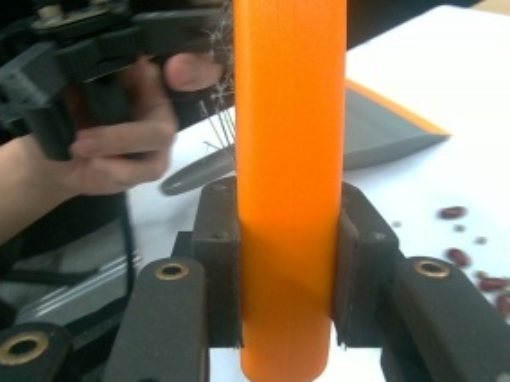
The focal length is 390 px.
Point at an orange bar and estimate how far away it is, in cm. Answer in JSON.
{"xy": [288, 31], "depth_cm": 7.4}
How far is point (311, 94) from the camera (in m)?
0.077
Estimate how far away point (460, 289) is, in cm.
6.7
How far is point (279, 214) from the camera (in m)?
0.083
